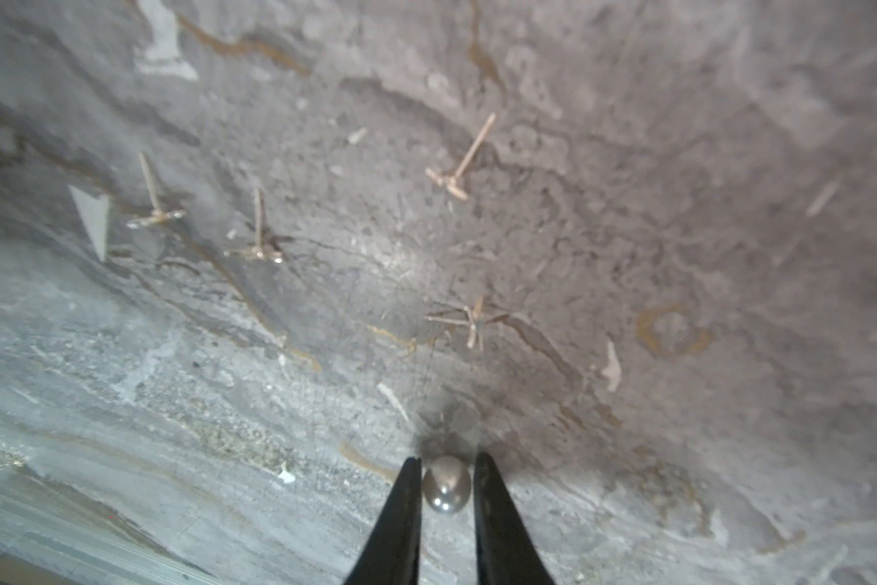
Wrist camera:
Input: How far are the fingers' ends from the pearl earring seen at (447, 482)? Use a full sentence.
Output: The straight-line distance between the gripper tips and the pearl earring seen at (447, 482) is 0.008 m.
